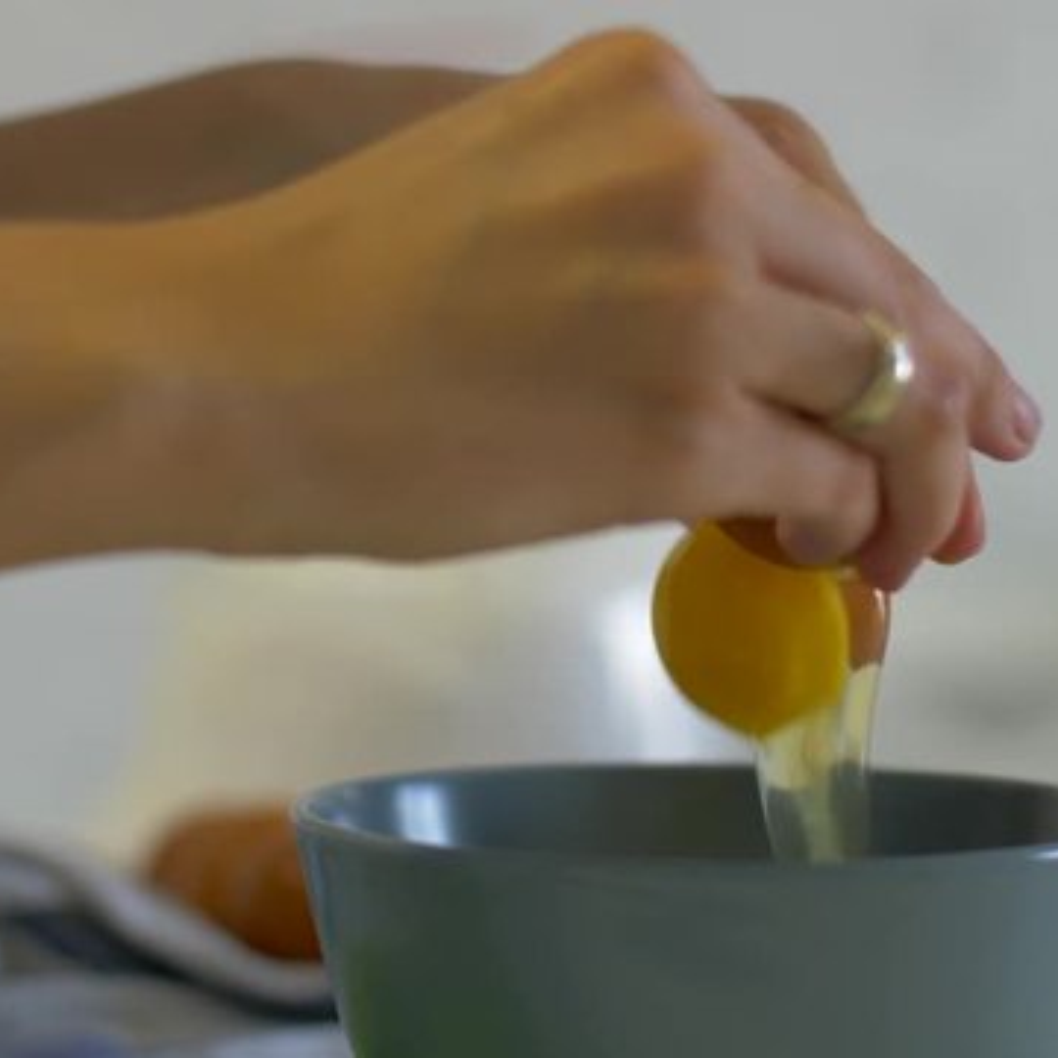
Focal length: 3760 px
- Depth to the bowl rim seen at (712, 862), please. Use inches. Roughly is fine.
- 26 inches
- Depth reading at the gold ring seen at (880, 380), in inches? Roughly is fine.
- 26 inches
